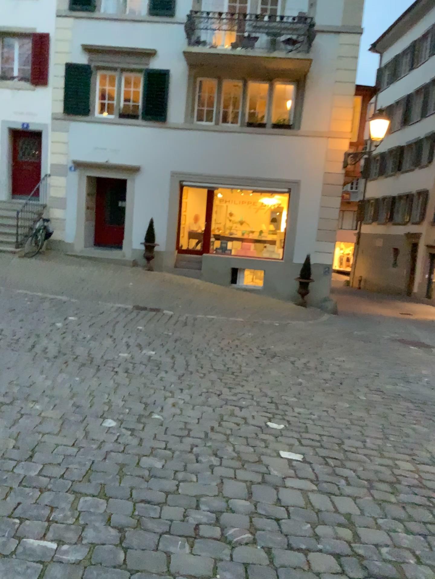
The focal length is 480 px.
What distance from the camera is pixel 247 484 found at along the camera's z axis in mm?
2666

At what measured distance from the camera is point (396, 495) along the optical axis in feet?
9.26

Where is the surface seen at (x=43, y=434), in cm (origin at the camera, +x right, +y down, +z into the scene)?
(-103, 90, 287)

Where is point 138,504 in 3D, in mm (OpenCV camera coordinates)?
(-374, 1057, 2305)

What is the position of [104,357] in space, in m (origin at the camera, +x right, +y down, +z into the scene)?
(-1.10, 0.73, 4.74)

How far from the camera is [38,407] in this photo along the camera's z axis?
128 inches

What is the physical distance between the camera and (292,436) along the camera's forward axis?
3.48 meters

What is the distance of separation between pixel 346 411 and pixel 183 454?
6.28 ft

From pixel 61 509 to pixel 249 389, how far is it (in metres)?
2.53

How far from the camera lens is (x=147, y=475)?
2590mm

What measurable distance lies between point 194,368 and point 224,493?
240cm

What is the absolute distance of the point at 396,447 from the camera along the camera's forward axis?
142 inches

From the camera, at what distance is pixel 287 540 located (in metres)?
2.21

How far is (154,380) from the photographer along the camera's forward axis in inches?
170

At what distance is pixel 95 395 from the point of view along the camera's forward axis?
144 inches

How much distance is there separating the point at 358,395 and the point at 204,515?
9.51 feet
